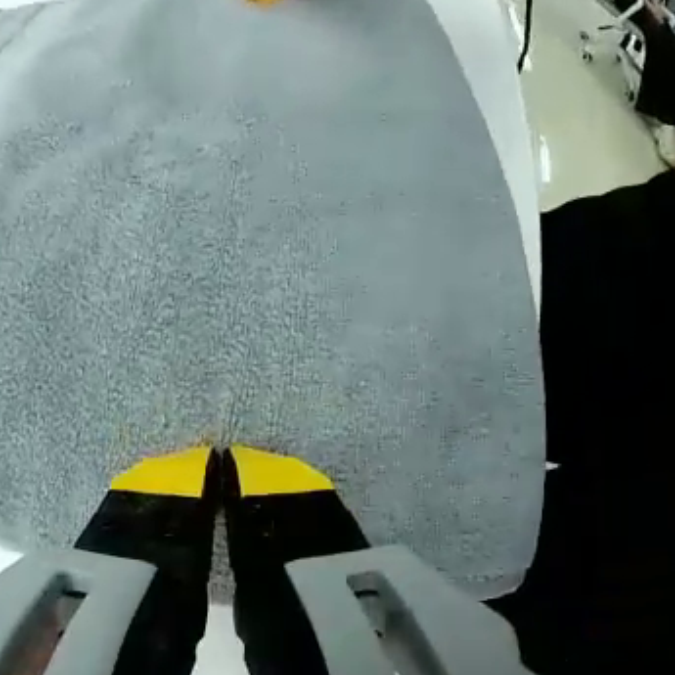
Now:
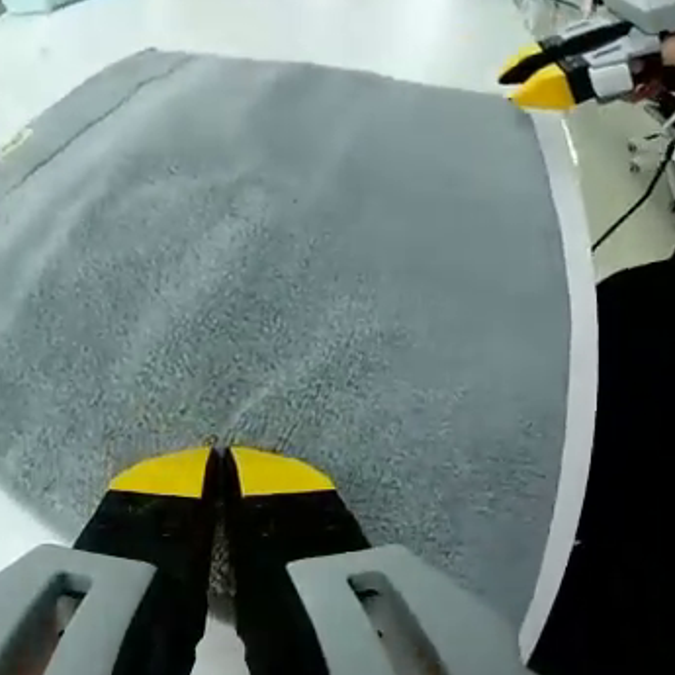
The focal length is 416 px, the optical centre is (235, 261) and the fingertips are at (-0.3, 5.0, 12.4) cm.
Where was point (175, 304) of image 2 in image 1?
[111, 310]
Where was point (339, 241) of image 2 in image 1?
[259, 187]
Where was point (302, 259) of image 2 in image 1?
[226, 217]
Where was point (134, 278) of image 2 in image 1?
[56, 291]
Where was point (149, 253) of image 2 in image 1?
[62, 256]
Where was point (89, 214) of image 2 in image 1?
out of view
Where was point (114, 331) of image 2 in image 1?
[60, 357]
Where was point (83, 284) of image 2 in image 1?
[8, 316]
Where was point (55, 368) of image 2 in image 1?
[20, 420]
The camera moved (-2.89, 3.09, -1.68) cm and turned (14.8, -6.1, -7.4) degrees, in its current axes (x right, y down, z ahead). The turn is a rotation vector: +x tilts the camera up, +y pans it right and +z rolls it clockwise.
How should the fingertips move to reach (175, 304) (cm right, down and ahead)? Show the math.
In image 1: (111, 310)
Lens distortion: small
With the camera's turn undone = (111, 310) rotated by (-14.8, 6.1, 7.4) degrees = (140, 407)
Disparity in y = 407 − 304 = 103 px
Pixels from centre = 407 − 261 = 146 px
Depth = (focal length × move down − pixels from centre × move ahead) ÷ disparity = (416 × 3.09 − 146 × (-1.68)) ÷ 103 = (1285.44 − (-245.28)) ÷ 103 = 1530.72 ÷ 103 = 14.9 cm
Right of the camera = (x − centre x) × depth ÷ focal length = (175 − 235) × 14.9 ÷ 416 = -2.1 cm
Down from the camera = (y − centre y) × depth ÷ focal length = (304 − 261) × 14.9 ÷ 416 = 1.5 cm
From the fingertips = (right, down, depth) − fingertips = (-2.1, 1.5, 14.9) − (-0.3, 5.0, 12.4) = (-1.8, -3.5, 2.5) cm
Is that point where the fingertips would close? no
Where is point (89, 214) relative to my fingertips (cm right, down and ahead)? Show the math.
In image 1: out of view, so can't triangulate
Estimated depth ≈ 19.7 cm
Right of the camera ≈ -7.3 cm
Down from the camera ≈ -2.3 cm
From the fingertips = (right, down, depth) − fingertips = (-7.3, -2.3, 19.7) − (-0.3, 5.0, 12.4) = (-7.0, -7.3, 7.3) cm
Is that point where the fingertips would close? no
